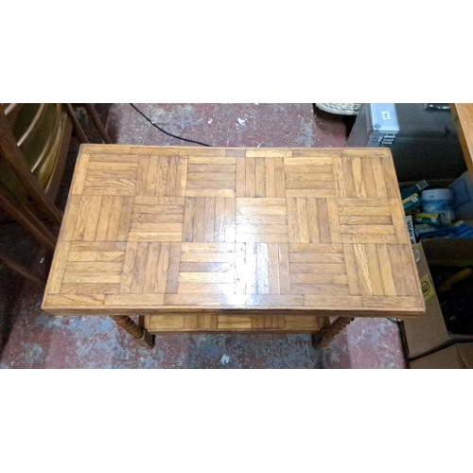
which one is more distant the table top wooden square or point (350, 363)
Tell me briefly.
Point (350, 363) is deeper.

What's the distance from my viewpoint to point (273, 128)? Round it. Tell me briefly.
About 1.8 m from the camera.

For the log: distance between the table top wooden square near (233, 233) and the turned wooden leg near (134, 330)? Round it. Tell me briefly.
My estimate is 0.4 m.

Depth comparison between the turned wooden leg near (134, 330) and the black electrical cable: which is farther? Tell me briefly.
The black electrical cable is the more distant one.

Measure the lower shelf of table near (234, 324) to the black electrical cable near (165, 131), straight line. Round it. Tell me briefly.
Roughly 0.9 m.

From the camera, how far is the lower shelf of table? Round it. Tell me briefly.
1.3 m, roughly.

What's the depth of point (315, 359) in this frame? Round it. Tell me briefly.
That's 1.4 m.

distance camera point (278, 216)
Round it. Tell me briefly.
Point (278, 216) sits about 1.1 m away.

